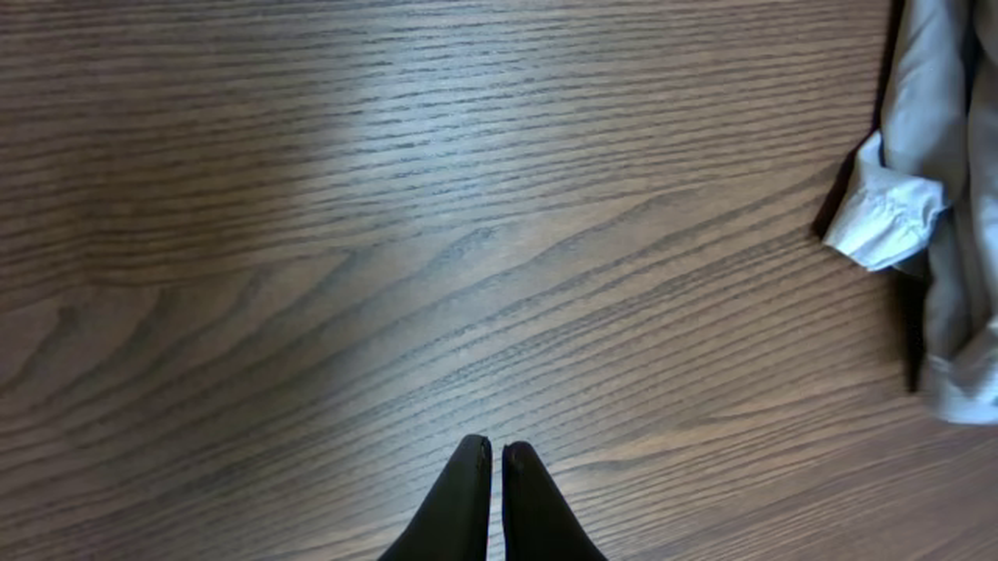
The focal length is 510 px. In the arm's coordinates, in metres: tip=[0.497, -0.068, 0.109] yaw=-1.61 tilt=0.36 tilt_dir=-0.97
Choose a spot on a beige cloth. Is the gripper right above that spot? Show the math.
Beige cloth: at (920, 203)
Spot straight below the gripper: (414, 298)
Error right in the picture: about 0.239 m
Error up in the picture: about 0.036 m
Picture right, in the arm's axes = (cos(yaw), sin(yaw)) = (cos(-1.61), sin(-1.61)) = (-0.039, -0.999)
Picture up, in the arm's axes = (-sin(yaw), cos(yaw)) = (0.999, -0.039)
Move = error right * picture right + error up * picture up = 0.239 * (-0.039, -0.999) + 0.036 * (0.999, -0.039) = (0.027, -0.240) m
Goal = tip + move = (0.497, -0.068) + (0.027, -0.240) = (0.524, -0.308) m
Distance to move = sqrt(0.027^2 + (-0.240)^2) = 0.242 m
Lined up (within 0.02 m)? 0.242 >= 0.02, so no
